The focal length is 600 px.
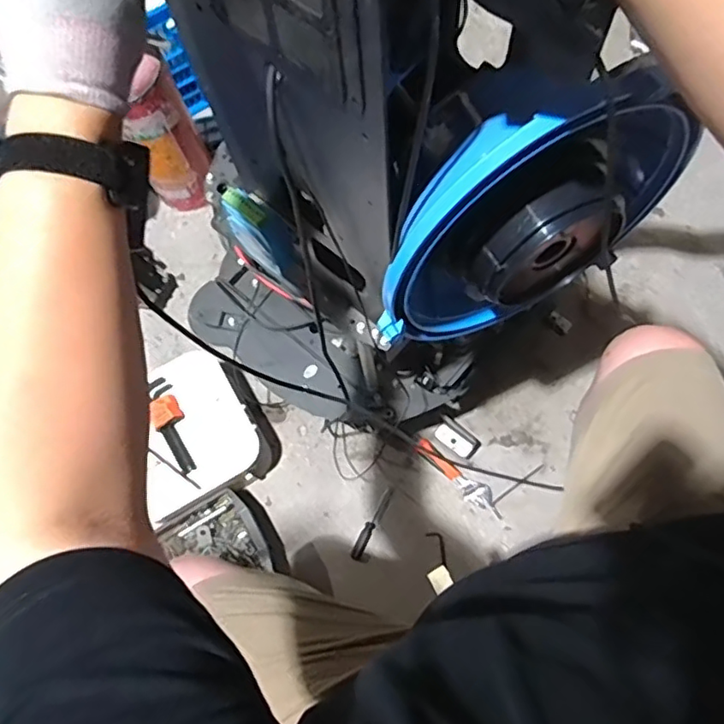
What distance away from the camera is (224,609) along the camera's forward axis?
574 millimetres

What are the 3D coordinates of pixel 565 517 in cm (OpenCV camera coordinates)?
(22.9, 17.5, 66.5)

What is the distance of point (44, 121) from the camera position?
0.325 meters

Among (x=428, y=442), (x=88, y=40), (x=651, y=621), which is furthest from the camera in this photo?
(x=428, y=442)

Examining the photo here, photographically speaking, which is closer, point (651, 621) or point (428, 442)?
point (651, 621)

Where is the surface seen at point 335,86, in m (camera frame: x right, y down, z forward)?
(-0.017, -0.175, 0.379)

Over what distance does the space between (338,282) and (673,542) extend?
465 millimetres

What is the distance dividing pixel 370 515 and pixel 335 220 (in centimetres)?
64.8

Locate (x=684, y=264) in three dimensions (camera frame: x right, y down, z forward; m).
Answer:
(0.649, -0.196, 1.181)

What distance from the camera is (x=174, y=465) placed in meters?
1.007

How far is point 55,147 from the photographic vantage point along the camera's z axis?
322 millimetres

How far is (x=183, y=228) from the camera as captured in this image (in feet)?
4.163

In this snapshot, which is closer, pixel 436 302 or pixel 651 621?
pixel 651 621

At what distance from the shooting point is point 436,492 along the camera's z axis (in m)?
1.076

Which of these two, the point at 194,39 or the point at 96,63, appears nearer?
the point at 96,63

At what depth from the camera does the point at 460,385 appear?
951 mm

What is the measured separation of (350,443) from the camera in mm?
1115

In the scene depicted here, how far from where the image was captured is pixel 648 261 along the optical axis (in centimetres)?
118.8

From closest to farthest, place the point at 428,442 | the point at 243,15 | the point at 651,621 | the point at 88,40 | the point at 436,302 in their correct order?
the point at 651,621 < the point at 88,40 < the point at 243,15 < the point at 436,302 < the point at 428,442

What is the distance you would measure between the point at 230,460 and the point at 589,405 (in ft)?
1.994

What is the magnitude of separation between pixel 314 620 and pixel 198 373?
0.579 metres

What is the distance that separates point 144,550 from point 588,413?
0.532 meters

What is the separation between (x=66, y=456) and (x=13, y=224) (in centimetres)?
12.4
